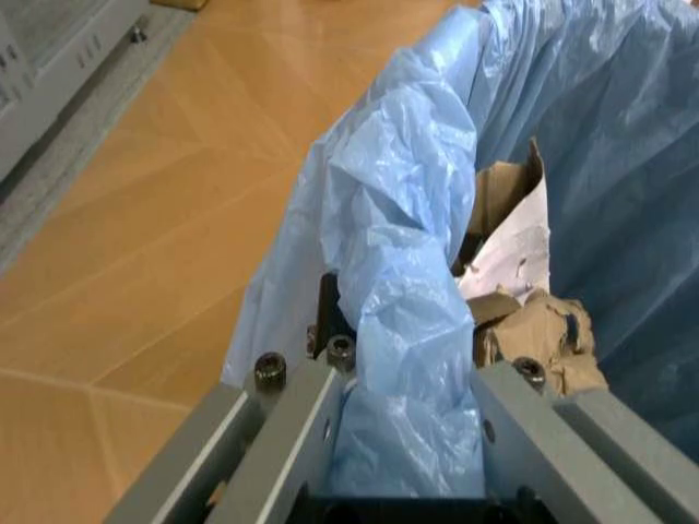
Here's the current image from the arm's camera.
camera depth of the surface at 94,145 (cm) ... 70
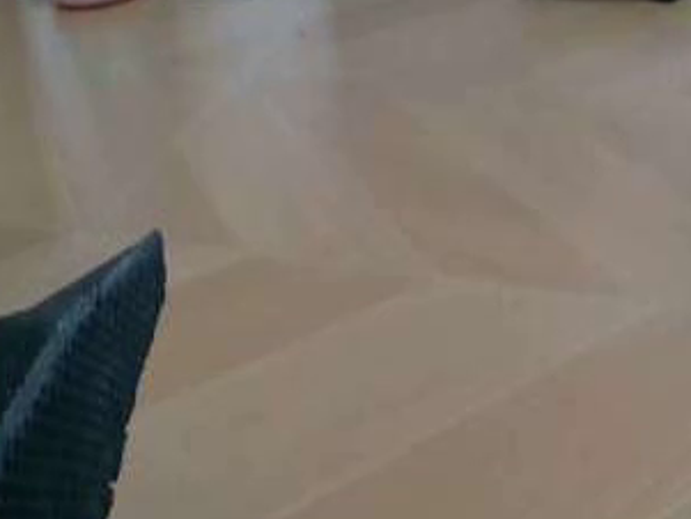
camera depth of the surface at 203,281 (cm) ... 76
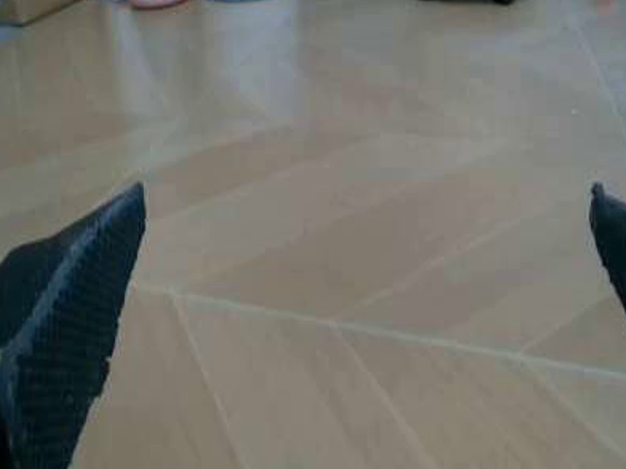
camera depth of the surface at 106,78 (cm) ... 121
